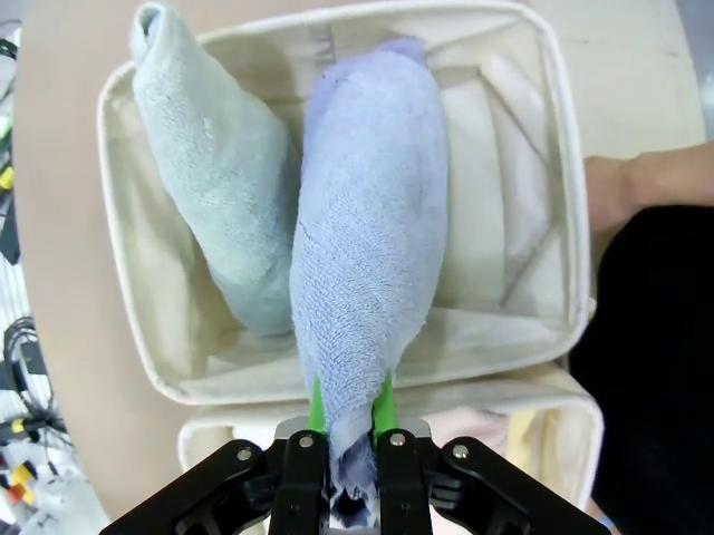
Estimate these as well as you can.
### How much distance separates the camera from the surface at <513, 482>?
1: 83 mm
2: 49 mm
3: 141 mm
1

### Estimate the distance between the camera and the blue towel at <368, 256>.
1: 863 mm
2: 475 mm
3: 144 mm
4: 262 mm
3

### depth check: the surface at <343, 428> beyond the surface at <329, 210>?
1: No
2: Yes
1

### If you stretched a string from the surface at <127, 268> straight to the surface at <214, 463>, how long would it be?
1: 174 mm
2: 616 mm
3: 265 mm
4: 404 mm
1

